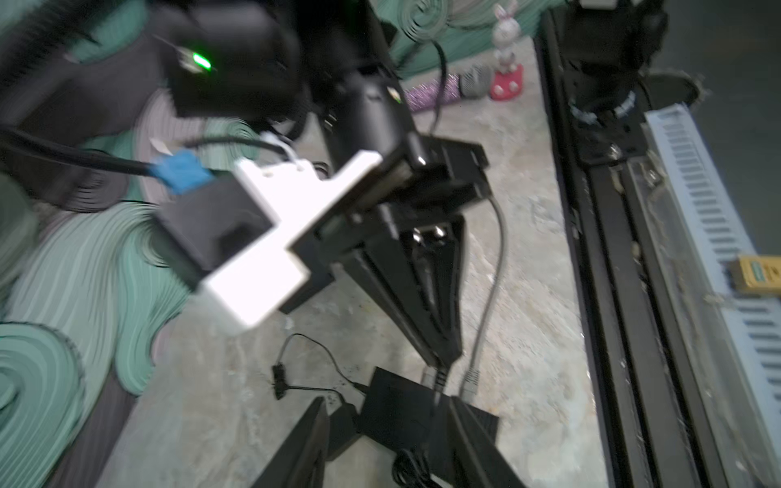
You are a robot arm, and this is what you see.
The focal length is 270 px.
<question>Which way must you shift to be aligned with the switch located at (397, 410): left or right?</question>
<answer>right</answer>
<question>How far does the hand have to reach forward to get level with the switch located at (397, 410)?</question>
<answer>around 131 mm</answer>
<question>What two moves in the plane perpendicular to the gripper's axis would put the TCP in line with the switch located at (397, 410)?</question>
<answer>right by 16 mm / down by 188 mm</answer>
